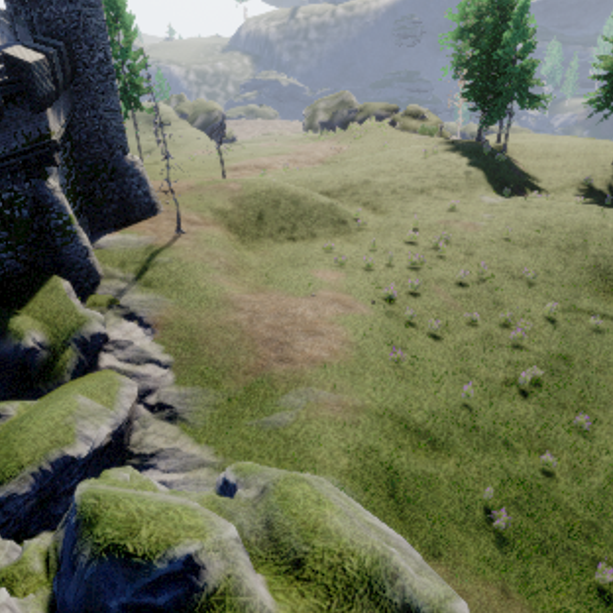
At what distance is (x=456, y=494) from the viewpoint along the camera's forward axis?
20.0 meters

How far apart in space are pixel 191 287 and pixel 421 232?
15.3m

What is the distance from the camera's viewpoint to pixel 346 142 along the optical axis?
223 feet

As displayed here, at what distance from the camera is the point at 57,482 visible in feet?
55.0

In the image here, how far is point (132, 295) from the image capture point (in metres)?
29.6

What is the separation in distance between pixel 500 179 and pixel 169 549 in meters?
48.1

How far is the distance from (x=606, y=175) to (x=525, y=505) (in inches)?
1514

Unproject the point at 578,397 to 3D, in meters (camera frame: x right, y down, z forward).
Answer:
(10.73, 3.94, 27.28)

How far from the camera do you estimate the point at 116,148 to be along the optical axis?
3797cm

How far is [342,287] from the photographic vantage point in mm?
31108

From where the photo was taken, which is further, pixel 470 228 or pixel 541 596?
pixel 470 228

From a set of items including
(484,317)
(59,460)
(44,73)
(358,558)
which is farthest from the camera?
(484,317)

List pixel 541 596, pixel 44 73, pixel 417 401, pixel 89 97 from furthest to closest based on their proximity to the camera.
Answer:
pixel 89 97
pixel 44 73
pixel 417 401
pixel 541 596

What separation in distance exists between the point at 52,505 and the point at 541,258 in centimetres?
2909

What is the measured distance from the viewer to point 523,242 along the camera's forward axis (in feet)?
126

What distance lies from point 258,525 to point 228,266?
27996mm

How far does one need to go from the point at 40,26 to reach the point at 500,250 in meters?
26.7

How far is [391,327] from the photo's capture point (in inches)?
1119

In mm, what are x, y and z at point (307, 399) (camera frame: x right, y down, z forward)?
(-12, 3288, 21813)

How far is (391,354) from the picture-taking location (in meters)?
25.2

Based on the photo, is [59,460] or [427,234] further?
[427,234]

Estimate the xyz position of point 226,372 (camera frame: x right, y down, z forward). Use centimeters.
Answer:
(-316, 264, 2462)
